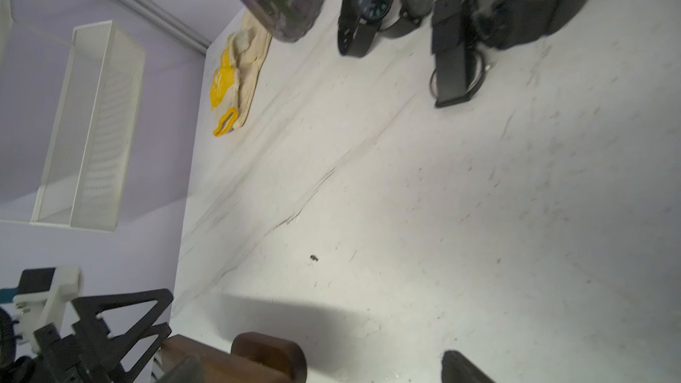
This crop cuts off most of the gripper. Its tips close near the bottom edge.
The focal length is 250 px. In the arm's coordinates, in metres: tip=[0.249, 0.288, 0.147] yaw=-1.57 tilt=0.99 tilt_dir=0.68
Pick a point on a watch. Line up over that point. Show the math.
Watch: at (363, 22)
Where the gripper would land: (444, 328)
Gap right in the image ≈ -0.031 m
Gap up in the image ≈ 0.253 m
Image right, in the arm's axes = (cos(yaw), sin(yaw)) = (cos(-1.57), sin(-1.57)) = (0.001, -1.000)
Image up, in the arm's axes = (-sin(yaw), cos(yaw)) = (1.000, 0.001)
Move = gap right · image right + gap up · image up = -0.031 · (0.001, -1.000) + 0.253 · (1.000, 0.001) = (0.253, 0.031) m
New position = tip + move = (0.249, 0.288) + (0.253, 0.031) = (0.502, 0.319) m
Distance to move = √(0.253² + 0.031²) = 0.255 m
Lined up before moving (within 0.02 m)? 0.255 ≥ 0.02, so no
